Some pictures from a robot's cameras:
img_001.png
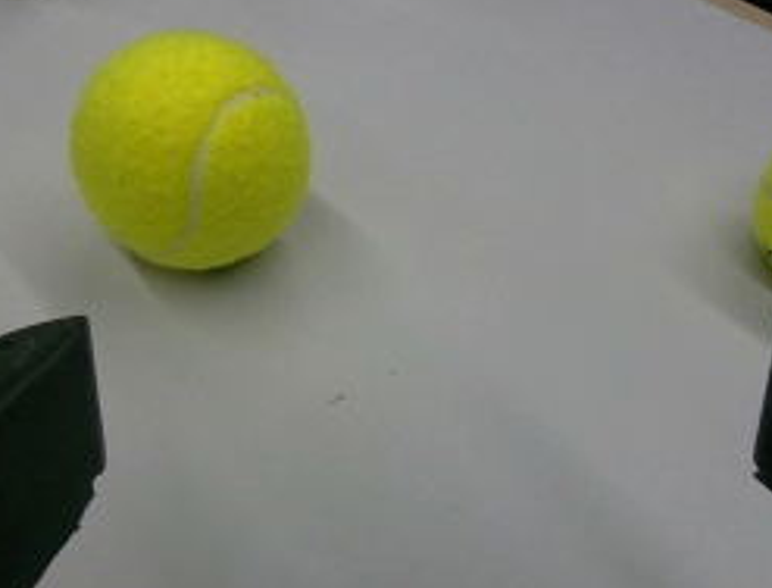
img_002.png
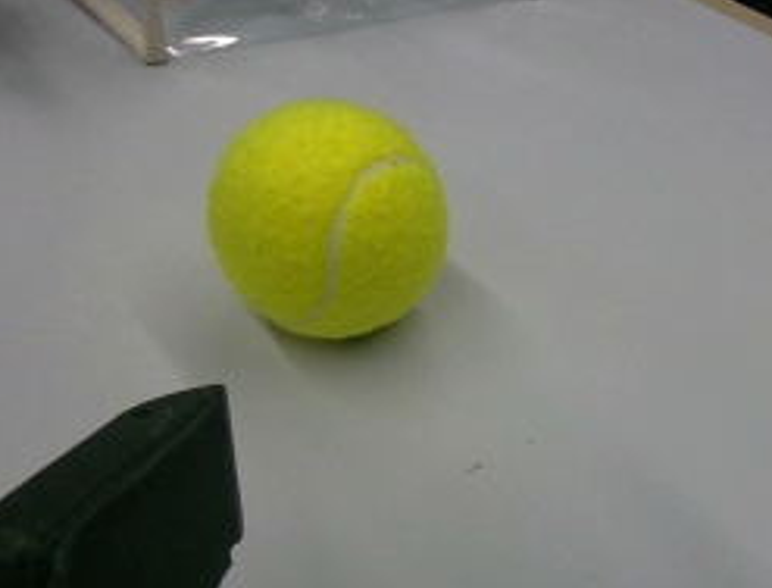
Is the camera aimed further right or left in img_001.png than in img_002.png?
right
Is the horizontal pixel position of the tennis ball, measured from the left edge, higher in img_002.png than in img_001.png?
yes
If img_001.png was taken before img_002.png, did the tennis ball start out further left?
yes
